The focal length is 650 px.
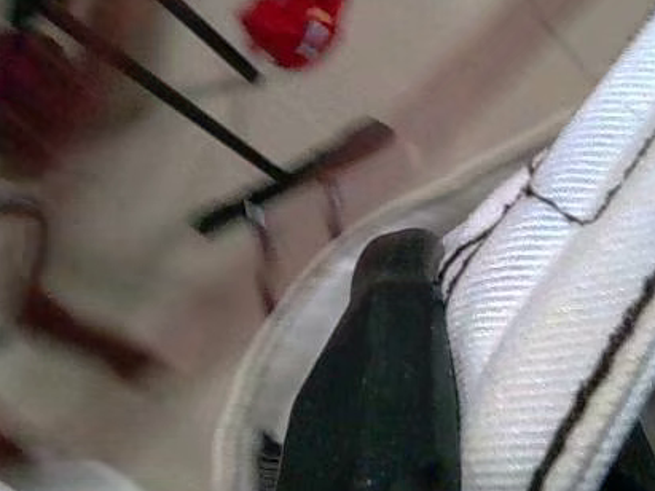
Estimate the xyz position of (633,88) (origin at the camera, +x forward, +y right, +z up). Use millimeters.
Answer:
(73, 36, 19)

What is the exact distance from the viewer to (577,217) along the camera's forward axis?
2.73 inches

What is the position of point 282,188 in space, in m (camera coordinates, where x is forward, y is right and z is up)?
(1.041, -0.070, 0.092)

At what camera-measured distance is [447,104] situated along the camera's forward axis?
38.26 inches

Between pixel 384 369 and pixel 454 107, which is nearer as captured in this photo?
pixel 384 369

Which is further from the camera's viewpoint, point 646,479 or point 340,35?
point 340,35

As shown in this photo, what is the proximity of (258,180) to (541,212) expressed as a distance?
40.36 inches

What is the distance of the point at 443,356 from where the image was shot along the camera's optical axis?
0.069 metres

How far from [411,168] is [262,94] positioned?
0.344m

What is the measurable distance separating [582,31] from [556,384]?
97.1 cm

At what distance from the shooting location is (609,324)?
62 mm

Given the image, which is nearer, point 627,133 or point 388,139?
point 627,133

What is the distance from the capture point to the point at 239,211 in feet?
3.503

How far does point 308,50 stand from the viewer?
1.110 meters

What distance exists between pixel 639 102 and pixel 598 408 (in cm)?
3.6

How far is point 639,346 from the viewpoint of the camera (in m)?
0.060

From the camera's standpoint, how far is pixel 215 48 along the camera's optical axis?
1078 millimetres

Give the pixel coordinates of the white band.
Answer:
[636, 231]
